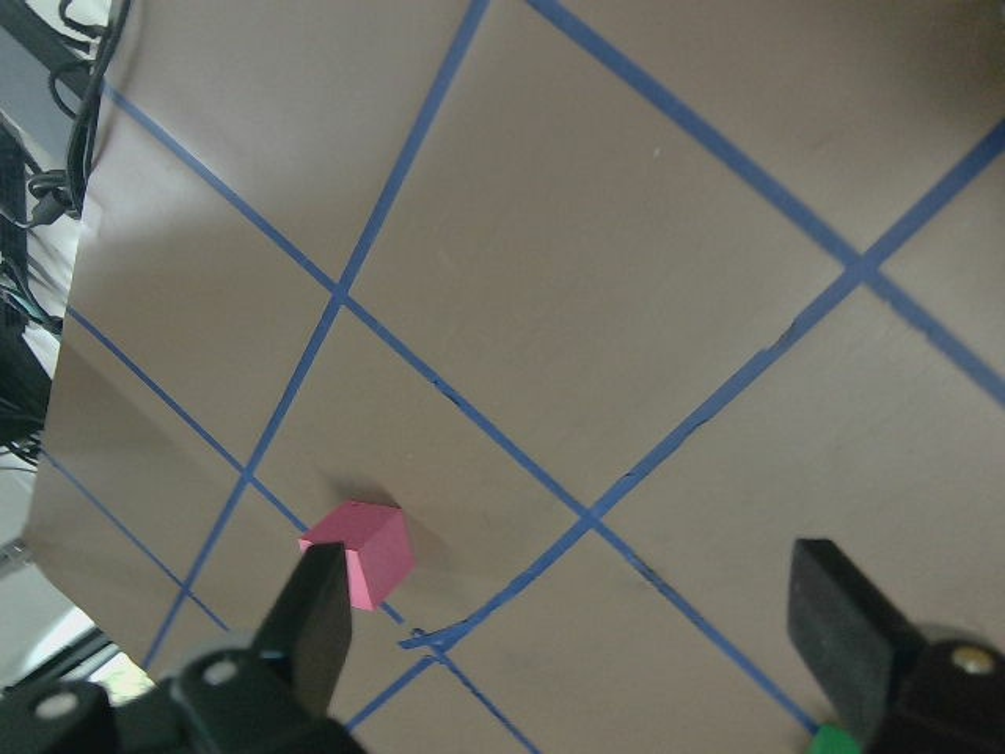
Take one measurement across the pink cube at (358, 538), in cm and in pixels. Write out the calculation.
Actual size ≈ 7.5 cm
Opposite edges: (333, 511), (398, 582)
Size in the image = sqrt((398 - 333)^2 + (582 - 511)^2) = 96 px
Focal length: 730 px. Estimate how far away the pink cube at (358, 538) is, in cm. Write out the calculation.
Distance = focal length * actual size / size in the image = 730 * 7.5 / 96 = 57.0 cm
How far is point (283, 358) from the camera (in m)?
0.563
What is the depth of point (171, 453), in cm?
67.9
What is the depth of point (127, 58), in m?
0.506
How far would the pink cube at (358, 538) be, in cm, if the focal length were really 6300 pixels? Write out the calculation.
Distance = focal length * actual size / size in the image = 6300 * 7.5 / 96 = 492.2 cm
